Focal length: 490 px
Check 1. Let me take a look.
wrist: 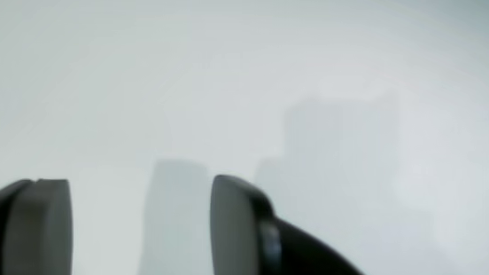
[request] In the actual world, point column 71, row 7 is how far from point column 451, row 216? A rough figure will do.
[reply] 20 cm
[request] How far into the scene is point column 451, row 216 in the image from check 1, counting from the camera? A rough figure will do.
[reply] It's about 24 cm away.
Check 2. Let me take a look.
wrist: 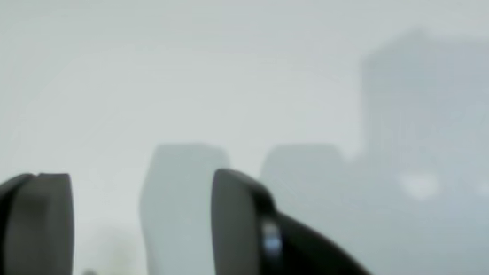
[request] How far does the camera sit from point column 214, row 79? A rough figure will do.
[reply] The depth is 21 cm.
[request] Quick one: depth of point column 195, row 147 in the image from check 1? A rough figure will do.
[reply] The camera is 23 cm from point column 195, row 147 in the image from check 1.
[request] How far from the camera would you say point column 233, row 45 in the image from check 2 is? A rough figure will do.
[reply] Point column 233, row 45 in the image from check 2 sits about 21 cm away.
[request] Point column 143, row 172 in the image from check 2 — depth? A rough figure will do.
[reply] It's about 20 cm away.
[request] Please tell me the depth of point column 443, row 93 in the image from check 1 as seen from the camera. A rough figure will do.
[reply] Depth: 26 cm.
